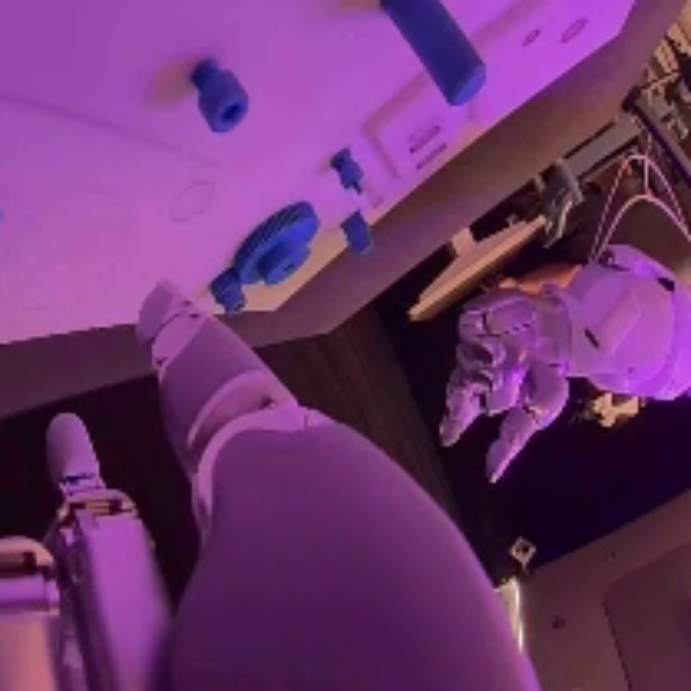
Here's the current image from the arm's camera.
(1) How long would a straight line from point (107, 345) to point (550, 639) be (metres)?
Solution: 2.823 m
(2) How do point (550, 639) and point (269, 1) compare, which is closer to the camera?
Solution: point (269, 1)
(3) How much deeper does point (500, 104) sit in the image than point (163, 193) (metres)?
Solution: 0.157 m
(4) I want to know how far point (325, 64) is from the camera. Use metres.
Solution: 0.163 m
